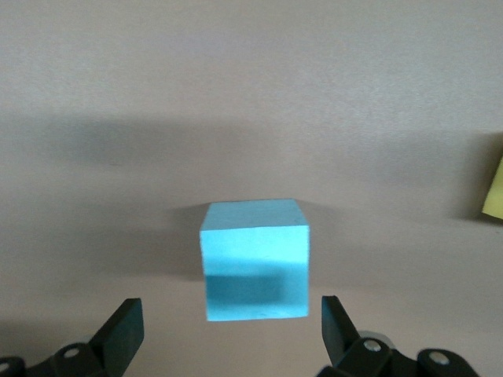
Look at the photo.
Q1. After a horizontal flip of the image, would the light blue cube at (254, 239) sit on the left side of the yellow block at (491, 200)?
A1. No

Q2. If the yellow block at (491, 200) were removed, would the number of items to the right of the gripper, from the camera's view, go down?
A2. Yes

